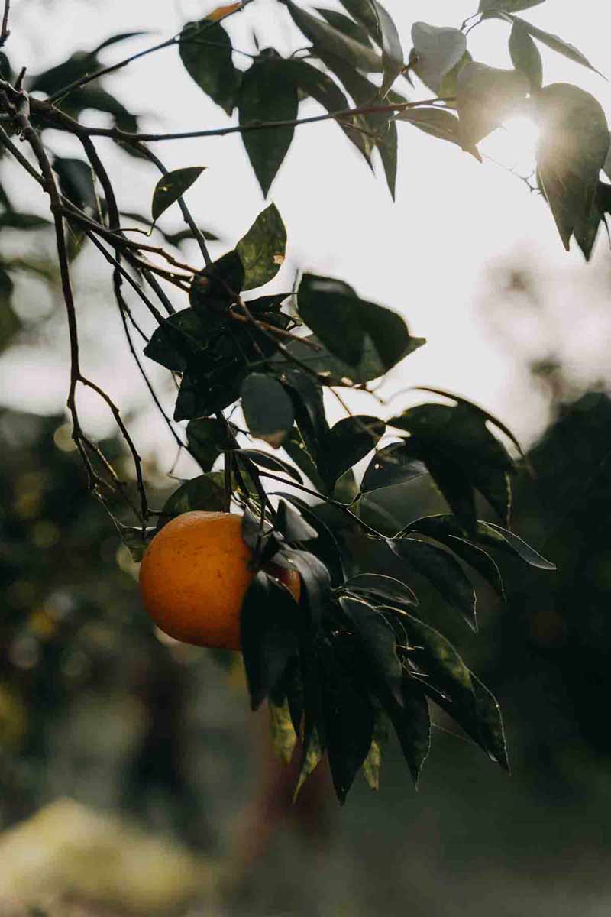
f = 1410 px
Prompt: Length of the dark silhouette leaf at (267, 107) (longest side)? Measure in meters. Leave out the unit.
Response: 0.075

Prompt: Tell me if the ripe orange at (201, 578) would slide into a 0.032 m opening without touching the sides.
Response: Nope

Prompt: Where along the depth axis is the dark green leaf at (344, 718), counting from the camera? Measure in meters. Leave out the unit.
Response: 0.671

